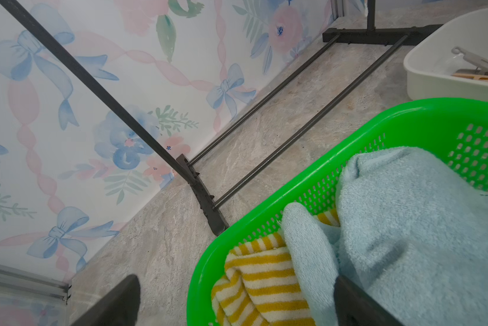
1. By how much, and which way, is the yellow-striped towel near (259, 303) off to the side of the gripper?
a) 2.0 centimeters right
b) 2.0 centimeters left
a
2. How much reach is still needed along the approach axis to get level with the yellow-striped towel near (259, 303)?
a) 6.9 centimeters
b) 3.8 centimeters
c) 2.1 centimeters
a
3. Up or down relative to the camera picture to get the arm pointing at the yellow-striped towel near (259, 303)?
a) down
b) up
a
